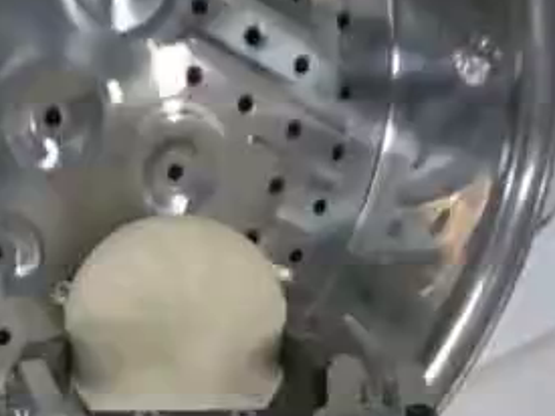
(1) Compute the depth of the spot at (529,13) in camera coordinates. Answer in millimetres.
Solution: 218
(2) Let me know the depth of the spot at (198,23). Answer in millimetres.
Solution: 230
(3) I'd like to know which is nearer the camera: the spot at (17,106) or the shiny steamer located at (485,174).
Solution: spot at (17,106)
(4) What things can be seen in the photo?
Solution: A shiny perforated metal container, a pale rounded object
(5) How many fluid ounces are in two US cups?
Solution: There are 16 US fluid ounces in two US cups.
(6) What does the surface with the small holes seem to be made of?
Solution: Shiny metal
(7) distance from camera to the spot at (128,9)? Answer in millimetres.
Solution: 214
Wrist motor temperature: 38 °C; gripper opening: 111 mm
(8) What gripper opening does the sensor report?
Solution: The gripper opening is reported as 111 mm.
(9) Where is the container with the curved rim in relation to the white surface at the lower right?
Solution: The container is next to the white surface.
